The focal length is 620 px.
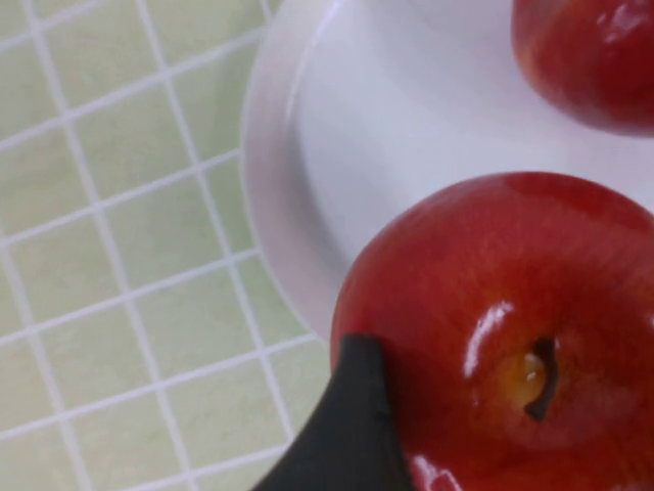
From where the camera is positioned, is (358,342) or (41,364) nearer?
(358,342)

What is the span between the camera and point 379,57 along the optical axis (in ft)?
0.768

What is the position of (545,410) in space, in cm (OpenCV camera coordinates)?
(3.6, 2.5, 10.0)

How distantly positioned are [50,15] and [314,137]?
5.09 inches

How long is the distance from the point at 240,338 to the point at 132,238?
0.063 metres

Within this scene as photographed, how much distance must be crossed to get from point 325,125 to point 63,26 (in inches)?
4.87

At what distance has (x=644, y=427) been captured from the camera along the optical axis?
0.097 meters

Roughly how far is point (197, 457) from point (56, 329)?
0.083 m

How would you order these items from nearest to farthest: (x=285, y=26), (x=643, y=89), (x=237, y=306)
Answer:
1. (x=643, y=89)
2. (x=285, y=26)
3. (x=237, y=306)

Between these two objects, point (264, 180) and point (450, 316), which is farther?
point (264, 180)

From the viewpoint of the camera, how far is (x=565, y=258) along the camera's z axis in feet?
0.340

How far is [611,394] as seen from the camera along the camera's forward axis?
99 millimetres

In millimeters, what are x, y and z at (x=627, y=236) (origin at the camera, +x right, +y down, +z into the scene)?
(51, -3, 105)

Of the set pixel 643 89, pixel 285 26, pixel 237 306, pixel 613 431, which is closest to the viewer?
pixel 613 431

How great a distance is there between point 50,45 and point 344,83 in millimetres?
131

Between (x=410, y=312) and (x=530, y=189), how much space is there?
0.107 feet

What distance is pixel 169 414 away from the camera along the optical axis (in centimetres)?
26.2

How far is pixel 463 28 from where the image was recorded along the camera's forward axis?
0.228 meters

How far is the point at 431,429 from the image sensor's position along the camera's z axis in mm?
100

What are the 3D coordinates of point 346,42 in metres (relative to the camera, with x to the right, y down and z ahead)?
(0.009, -0.080, 0.236)

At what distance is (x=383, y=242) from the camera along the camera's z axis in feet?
0.387

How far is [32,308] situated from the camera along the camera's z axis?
10.79 inches

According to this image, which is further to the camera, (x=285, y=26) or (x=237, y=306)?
(x=237, y=306)
